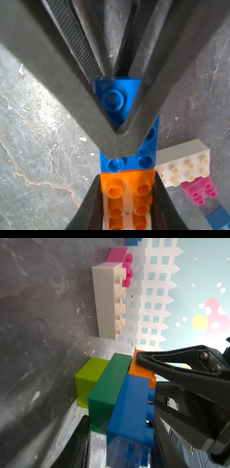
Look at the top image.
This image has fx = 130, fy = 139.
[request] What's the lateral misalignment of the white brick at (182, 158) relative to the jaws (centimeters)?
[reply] 5.6 cm to the right
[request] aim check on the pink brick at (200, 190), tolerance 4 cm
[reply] No
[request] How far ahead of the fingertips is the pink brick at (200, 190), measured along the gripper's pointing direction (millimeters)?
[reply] Around 26 mm
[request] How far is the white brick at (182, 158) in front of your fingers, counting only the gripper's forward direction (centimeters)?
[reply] Around 3.1 cm
